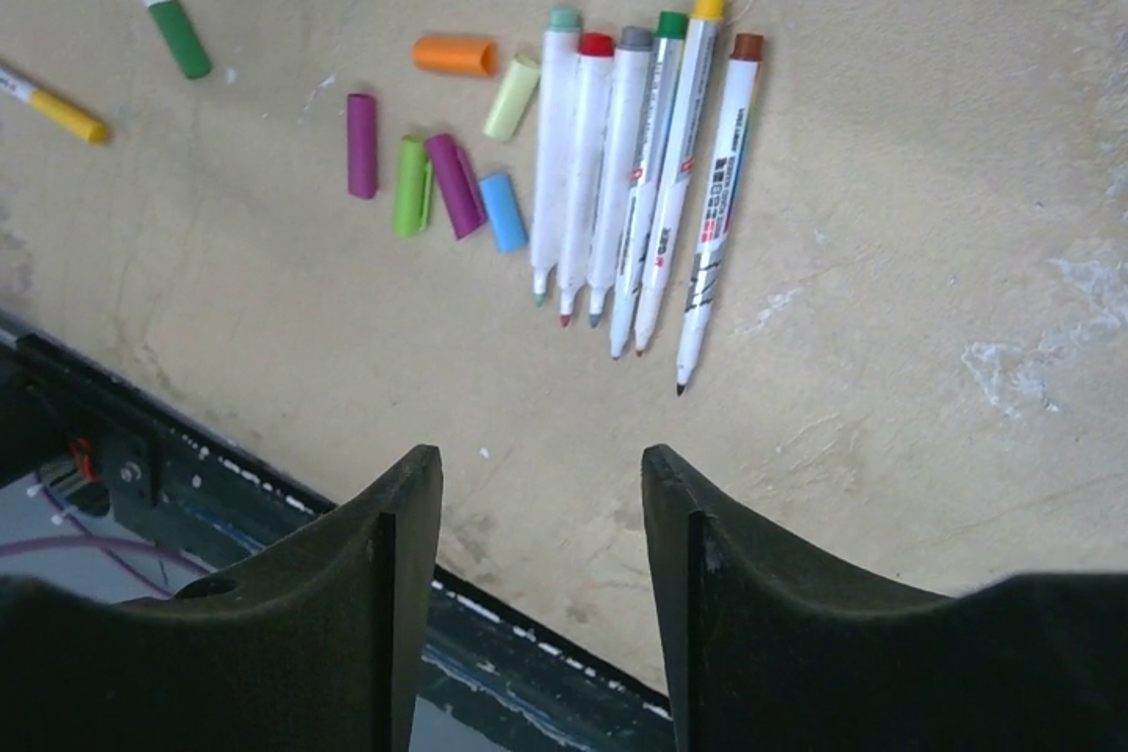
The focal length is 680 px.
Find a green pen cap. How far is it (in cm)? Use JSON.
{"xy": [412, 163], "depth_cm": 27.7}
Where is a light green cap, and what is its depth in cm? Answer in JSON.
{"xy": [524, 69], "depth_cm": 24.2}
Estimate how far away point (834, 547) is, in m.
0.291
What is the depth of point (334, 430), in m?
0.386
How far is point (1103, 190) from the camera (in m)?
0.199
